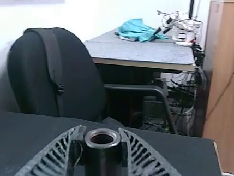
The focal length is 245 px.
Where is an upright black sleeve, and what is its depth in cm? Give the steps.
Pixel: (101, 172)
Edge pixels: (85, 167), (121, 169)
Span in pixels = √((121 - 85)² + (169 - 167)²) = 36 px
Real span ≈ 1.8 cm
Depth = focal length × real span / span in pixels = 245 × 1.8 / 36 = 12.2 cm
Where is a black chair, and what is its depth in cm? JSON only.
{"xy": [81, 76], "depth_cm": 90.7}
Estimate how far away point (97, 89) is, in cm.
98.1
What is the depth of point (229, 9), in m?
1.09
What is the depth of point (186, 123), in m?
1.63
